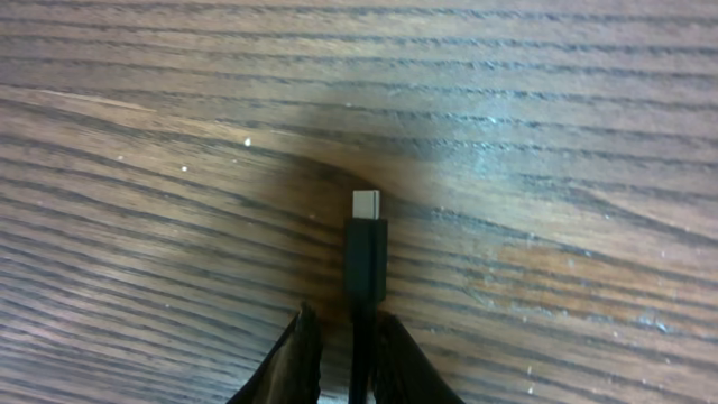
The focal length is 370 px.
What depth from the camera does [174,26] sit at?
0.326 feet

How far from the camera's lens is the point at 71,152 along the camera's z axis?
103 millimetres

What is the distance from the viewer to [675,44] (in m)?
0.09

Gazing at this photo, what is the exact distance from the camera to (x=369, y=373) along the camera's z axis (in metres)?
0.10

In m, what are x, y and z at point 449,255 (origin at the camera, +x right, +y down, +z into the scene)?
(0.025, 0.015, 0.096)

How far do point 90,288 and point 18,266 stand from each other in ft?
0.07

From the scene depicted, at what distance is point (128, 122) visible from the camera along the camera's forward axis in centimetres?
10.1

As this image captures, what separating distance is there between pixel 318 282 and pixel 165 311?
4.5 cm

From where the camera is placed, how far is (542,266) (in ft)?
0.31

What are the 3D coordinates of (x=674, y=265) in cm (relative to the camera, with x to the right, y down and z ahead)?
(8.2, 1.7, 9.2)

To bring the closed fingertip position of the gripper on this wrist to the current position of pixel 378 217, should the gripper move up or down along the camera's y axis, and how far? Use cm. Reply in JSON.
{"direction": "up", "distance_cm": 3.0}

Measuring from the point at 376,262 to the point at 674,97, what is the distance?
3.39 inches

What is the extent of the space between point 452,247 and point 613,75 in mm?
60

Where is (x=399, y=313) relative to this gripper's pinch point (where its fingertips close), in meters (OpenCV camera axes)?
(0.012, -0.004, 0.003)

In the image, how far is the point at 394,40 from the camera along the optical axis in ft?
0.31

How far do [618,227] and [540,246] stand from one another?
20 millimetres

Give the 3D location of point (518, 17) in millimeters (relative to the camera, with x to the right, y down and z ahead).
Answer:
(42, -47, 93)

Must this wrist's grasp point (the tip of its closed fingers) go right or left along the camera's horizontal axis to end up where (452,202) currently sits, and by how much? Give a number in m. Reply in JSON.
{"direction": "right", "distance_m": 0.026}

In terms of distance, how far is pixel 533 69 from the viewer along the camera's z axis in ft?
0.31

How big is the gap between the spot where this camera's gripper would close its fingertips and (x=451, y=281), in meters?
0.03

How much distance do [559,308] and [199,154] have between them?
105 mm

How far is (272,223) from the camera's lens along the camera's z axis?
0.10 meters
